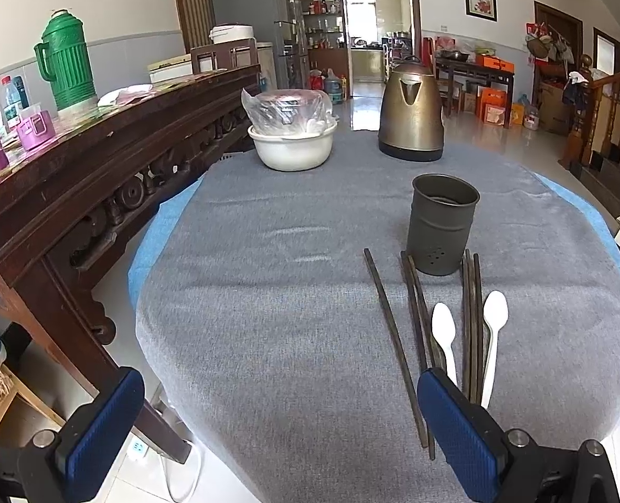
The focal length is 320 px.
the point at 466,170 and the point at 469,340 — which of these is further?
the point at 466,170

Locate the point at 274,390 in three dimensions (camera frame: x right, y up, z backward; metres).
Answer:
(-0.030, -0.122, -0.264)

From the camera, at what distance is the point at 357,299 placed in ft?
1.14

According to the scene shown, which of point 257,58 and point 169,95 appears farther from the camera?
point 257,58

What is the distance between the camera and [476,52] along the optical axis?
3.44 m

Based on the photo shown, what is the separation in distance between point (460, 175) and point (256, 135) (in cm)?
42.5

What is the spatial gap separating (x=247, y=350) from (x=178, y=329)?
0.09 metres

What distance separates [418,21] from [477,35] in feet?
2.86

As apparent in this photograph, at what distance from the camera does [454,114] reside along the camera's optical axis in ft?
11.84

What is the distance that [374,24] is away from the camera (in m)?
3.90

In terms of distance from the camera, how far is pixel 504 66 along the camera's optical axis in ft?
9.62

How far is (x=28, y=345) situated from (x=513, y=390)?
1.69 m

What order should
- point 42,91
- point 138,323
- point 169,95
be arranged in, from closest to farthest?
point 138,323, point 169,95, point 42,91

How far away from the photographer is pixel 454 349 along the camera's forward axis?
287 millimetres

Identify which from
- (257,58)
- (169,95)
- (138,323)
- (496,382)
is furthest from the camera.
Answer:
(257,58)

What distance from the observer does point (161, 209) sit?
1.737ft

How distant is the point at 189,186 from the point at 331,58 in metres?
4.33

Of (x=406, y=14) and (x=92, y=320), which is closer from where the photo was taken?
(x=92, y=320)

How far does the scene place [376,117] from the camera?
3282mm

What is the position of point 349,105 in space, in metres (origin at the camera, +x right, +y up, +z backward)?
(0.525, 1.831, -3.738)

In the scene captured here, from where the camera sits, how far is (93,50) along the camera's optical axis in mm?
1207

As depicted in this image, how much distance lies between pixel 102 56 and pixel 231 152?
1325 mm

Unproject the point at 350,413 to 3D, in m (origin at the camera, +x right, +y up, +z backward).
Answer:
(0.036, -0.133, -0.244)
